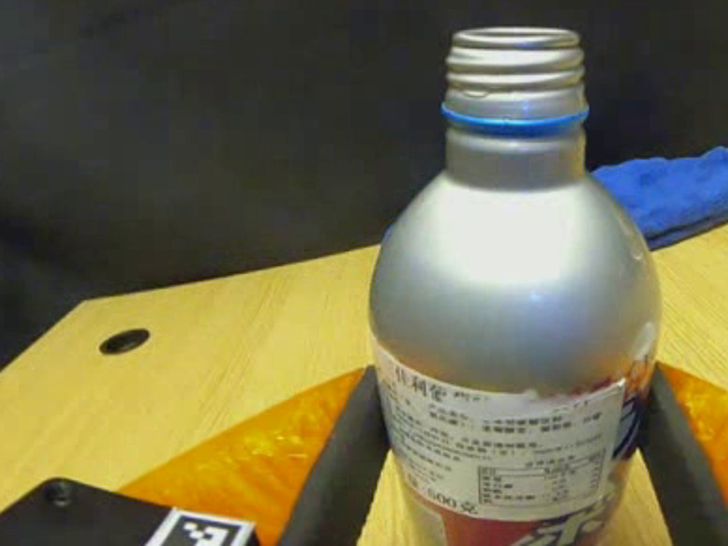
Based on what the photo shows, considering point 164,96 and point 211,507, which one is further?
point 164,96

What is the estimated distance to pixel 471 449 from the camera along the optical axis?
0.110 metres

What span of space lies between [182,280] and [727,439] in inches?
23.66

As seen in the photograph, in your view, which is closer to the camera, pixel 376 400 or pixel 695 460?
pixel 695 460

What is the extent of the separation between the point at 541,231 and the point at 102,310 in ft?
2.009

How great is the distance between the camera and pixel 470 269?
100 mm

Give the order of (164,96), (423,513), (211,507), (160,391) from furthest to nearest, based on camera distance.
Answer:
(164,96) → (160,391) → (423,513) → (211,507)

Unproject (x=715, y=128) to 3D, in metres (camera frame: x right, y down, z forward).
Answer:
(0.356, -0.154, 0.516)

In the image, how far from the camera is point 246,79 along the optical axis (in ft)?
1.702

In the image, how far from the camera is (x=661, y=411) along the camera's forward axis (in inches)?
4.60

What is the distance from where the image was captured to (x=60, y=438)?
0.375m

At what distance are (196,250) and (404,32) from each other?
0.330 metres

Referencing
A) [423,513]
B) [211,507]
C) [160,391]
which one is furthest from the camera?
[160,391]

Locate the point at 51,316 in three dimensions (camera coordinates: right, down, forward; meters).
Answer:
(-0.393, 0.086, 0.687)

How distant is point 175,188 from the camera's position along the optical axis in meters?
0.585

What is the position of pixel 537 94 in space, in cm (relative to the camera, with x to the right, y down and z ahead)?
(2.8, -3.3, 9.2)

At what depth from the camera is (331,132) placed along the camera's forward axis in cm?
54.1

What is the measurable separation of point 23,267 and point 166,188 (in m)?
0.250

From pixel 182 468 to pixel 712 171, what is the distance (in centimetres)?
45.9

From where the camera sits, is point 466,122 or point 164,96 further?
point 164,96

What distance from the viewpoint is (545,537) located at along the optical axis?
12.3cm

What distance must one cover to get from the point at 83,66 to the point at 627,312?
585 mm

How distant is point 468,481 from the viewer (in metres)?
0.116
